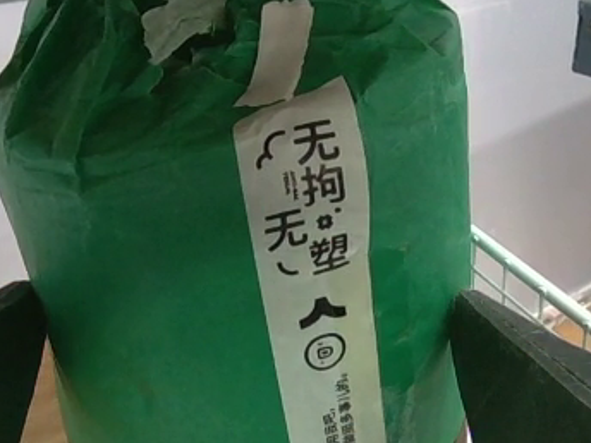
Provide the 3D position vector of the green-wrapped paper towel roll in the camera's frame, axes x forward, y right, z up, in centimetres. [10.1, -2.3, 1.3]
